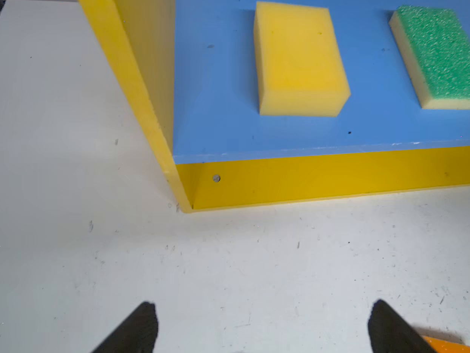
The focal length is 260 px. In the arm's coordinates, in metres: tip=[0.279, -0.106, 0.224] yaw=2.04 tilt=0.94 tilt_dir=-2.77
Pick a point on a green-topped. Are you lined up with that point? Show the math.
Green-topped: pixel (443, 55)
Going straight down, the gripper lands at: (233, 308)
Error right in the image ≈ 0.186 m
Error up in the image ≈ 0.204 m
Image right, in the arm's axes = (cos(yaw), sin(yaw)) = (cos(2.04), sin(2.04)) = (-0.452, 0.892)
Image up, in the arm's axes = (-sin(yaw), cos(yaw)) = (-0.892, -0.452)
Move = error right × image right + error up × image up = 0.186 × (-0.452, 0.892) + 0.204 × (-0.892, -0.452) = (-0.266, 0.074) m
New position = tip + move = (0.279, -0.106) + (-0.266, 0.074) = (0.013, -0.032) m
Length of the move = √((-0.266)² + 0.074²) = 0.276 m
Lined up (within 0.02 m)? 0.276 ≥ 0.02, so no
